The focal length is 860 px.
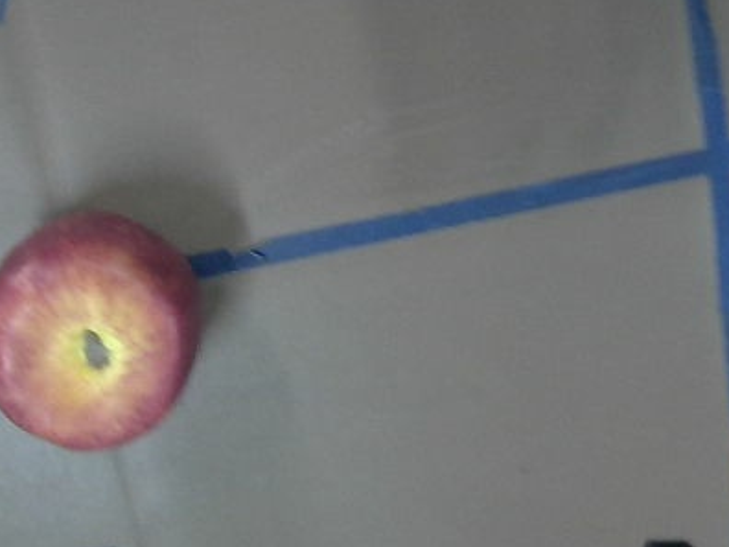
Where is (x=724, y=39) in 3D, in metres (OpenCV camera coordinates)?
(0.132, -0.086, 0.321)

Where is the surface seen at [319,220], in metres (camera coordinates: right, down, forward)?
(-0.017, -0.020, 0.319)

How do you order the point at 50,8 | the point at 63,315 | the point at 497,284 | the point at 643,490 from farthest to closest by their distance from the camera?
the point at 643,490, the point at 497,284, the point at 50,8, the point at 63,315

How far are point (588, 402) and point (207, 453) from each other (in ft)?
0.503

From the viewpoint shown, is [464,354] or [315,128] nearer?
[315,128]

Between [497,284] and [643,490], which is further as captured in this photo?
[643,490]

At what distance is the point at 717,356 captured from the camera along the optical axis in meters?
0.352

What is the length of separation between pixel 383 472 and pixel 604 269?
0.118 meters

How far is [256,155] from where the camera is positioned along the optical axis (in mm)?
311

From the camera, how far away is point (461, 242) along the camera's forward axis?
327mm

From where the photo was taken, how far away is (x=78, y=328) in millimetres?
257

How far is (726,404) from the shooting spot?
0.357 metres

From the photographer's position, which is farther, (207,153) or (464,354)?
(464,354)

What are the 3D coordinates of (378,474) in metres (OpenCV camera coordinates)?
(0.005, 0.081, 0.346)

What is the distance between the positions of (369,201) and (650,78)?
0.372 feet

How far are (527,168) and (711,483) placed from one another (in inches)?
6.17

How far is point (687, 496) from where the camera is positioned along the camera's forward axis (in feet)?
1.198

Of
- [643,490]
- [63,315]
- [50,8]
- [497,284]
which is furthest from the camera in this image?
[643,490]

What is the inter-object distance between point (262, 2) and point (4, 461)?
201 millimetres

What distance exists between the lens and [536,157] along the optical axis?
0.323 metres

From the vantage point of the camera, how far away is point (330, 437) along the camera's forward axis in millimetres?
340

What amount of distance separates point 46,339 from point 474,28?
182mm

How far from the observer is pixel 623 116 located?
12.74 inches
